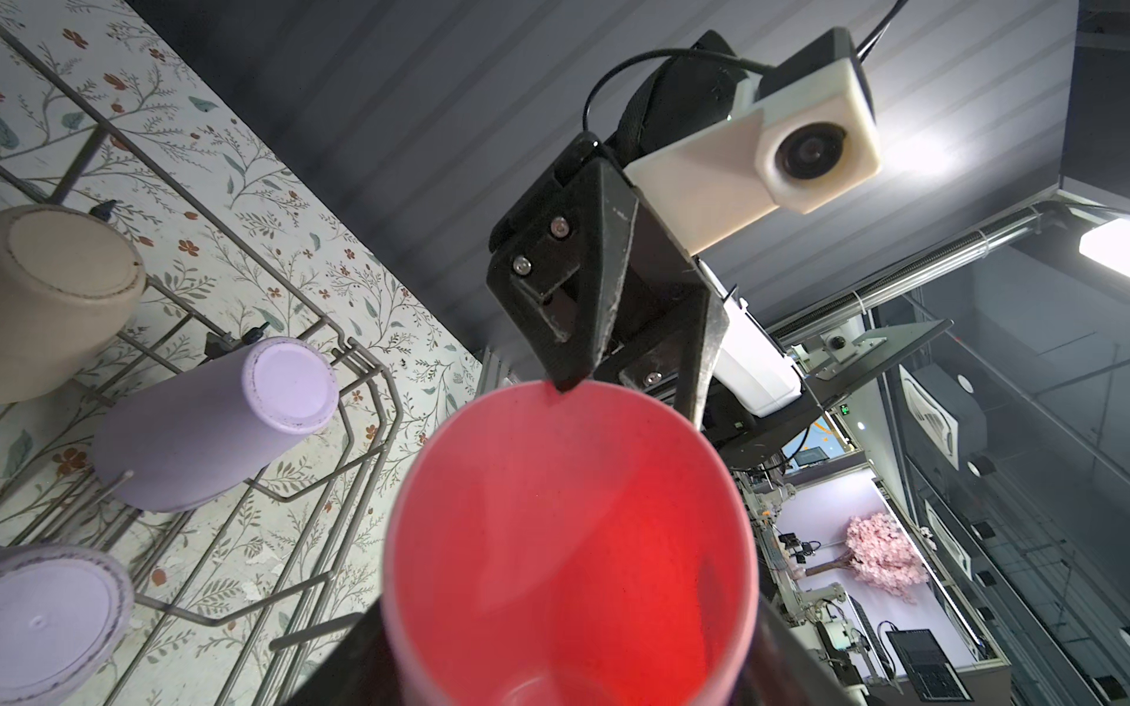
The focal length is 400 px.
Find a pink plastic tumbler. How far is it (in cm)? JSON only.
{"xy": [586, 545], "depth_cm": 13.0}
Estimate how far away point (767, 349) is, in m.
0.382
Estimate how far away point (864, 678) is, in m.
0.061
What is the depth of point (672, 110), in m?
0.207
